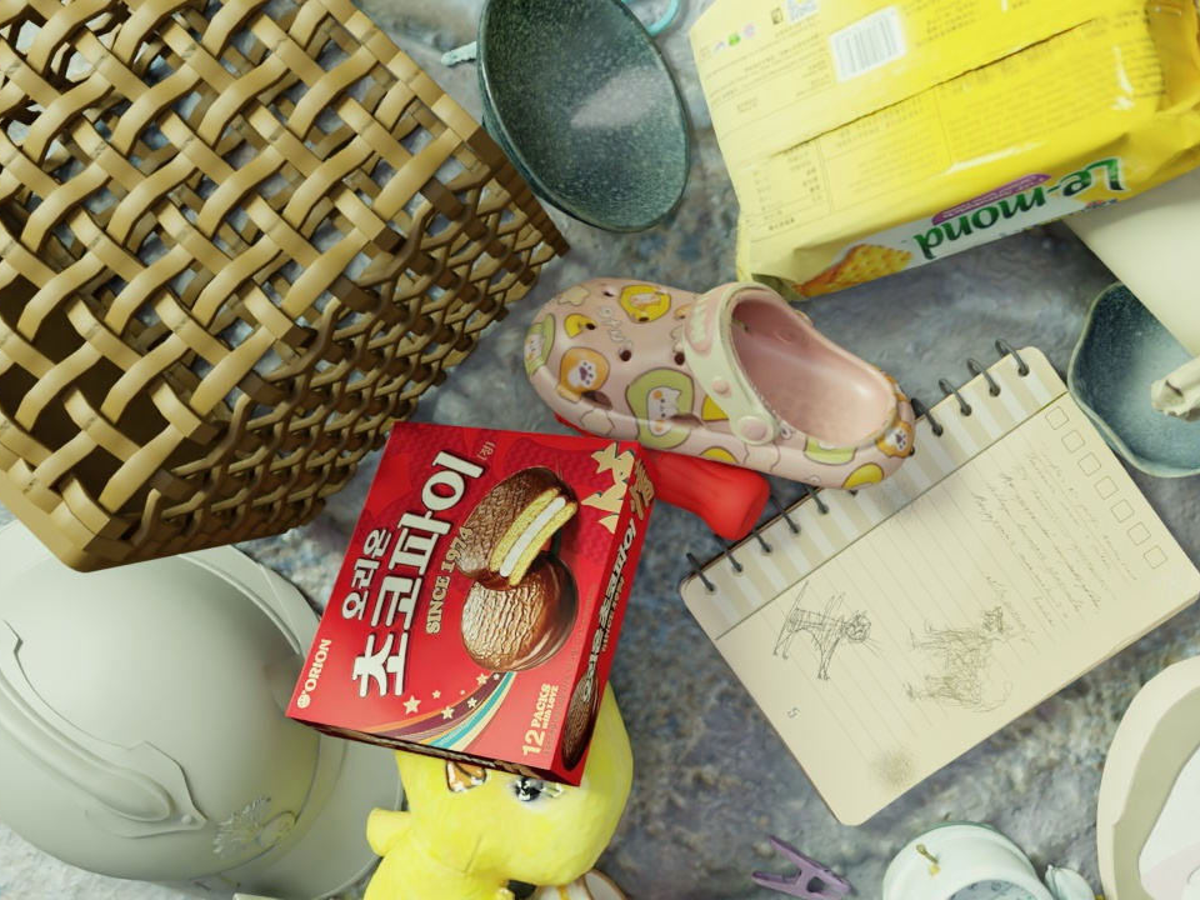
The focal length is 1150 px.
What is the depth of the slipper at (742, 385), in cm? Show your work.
Edge pixels: (528, 329), (914, 417)
Actual span across the line of sight ≈ 19.1 cm
Span in the image = sqrt((914 - 528)^2 + (417 - 329)^2) = 396 px
Depth = focal length * actual span / span in the image = 1150 * 19.1 / 396 = 55.5 cm
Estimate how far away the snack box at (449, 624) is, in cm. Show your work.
Edge pixels: (515, 431), (433, 756)
Actual span across the line of sight ≈ 15.7 cm
Span in the image = sqrt((515 - 433)^2 + (756 - 431)^2) = 335 px
Depth = focal length * actual span / span in the image = 1150 * 15.7 / 335 = 53.9 cm
